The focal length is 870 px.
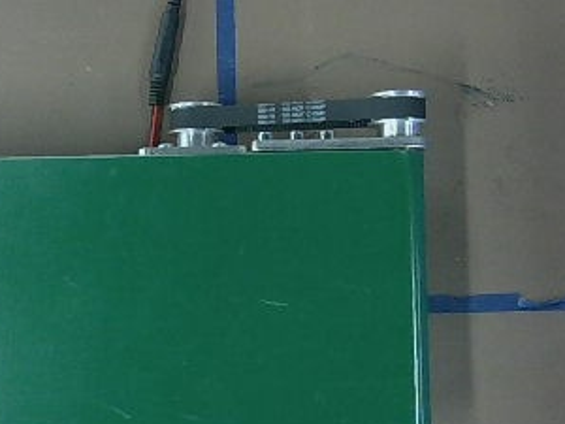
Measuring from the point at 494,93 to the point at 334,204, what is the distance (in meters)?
0.133

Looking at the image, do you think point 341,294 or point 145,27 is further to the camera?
point 145,27

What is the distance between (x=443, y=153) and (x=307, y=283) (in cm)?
12.4

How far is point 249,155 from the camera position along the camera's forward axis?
1.310ft

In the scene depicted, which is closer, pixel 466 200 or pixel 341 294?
pixel 341 294

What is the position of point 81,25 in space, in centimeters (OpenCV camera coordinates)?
(-10.7, -10.0, 46.5)

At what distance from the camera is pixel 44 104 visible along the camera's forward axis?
46.2 cm

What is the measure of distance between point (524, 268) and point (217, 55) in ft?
0.662

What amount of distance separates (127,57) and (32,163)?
98 mm

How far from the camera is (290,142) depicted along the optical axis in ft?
1.316

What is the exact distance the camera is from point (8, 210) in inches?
15.52

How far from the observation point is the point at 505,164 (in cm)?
47.7

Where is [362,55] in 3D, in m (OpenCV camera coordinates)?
(0.043, -0.084, 0.474)

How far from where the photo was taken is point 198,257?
1.305ft

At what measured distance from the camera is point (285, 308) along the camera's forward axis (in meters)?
0.399

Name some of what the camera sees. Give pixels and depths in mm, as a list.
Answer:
- green conveyor belt [16, 336]: 392 mm

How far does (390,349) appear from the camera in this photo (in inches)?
15.77

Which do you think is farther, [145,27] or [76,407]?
[145,27]
